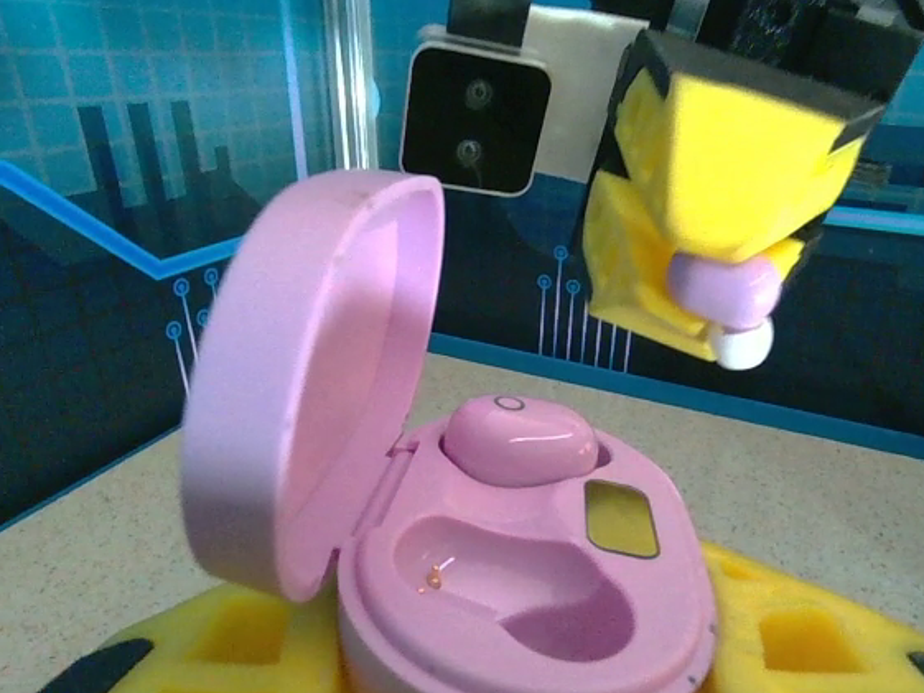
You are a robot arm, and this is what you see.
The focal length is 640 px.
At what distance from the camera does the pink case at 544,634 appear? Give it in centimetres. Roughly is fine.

About 6cm

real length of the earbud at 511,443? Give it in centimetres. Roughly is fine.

About 2cm

